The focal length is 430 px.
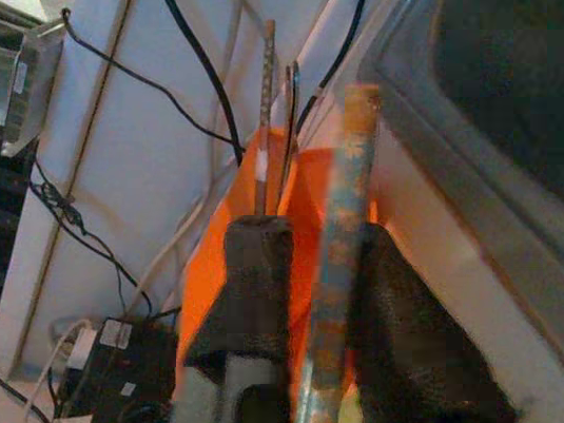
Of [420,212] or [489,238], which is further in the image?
[420,212]

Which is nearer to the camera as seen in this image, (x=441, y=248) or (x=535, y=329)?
(x=535, y=329)

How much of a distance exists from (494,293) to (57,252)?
504mm

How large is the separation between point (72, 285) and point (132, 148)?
22.9 cm

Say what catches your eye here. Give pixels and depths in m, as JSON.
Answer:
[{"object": "patterned chopstick", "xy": [335, 279], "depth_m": 0.080}]

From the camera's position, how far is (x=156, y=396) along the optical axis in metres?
0.503

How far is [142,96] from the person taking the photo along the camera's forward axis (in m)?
0.404

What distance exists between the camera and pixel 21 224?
0.474 m

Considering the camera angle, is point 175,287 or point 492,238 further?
point 175,287

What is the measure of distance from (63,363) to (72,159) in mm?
319

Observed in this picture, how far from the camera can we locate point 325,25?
392 millimetres

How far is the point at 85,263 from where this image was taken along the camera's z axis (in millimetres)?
524

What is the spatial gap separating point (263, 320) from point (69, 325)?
616mm

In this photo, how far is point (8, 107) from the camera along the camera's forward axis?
1.193 ft

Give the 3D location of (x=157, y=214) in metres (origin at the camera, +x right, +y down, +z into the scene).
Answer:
(-0.143, 0.004, 0.485)

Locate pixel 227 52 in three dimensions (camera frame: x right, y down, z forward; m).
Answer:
(-0.050, -0.146, 0.389)

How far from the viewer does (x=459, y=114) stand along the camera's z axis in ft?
0.766

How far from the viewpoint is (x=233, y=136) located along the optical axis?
388mm
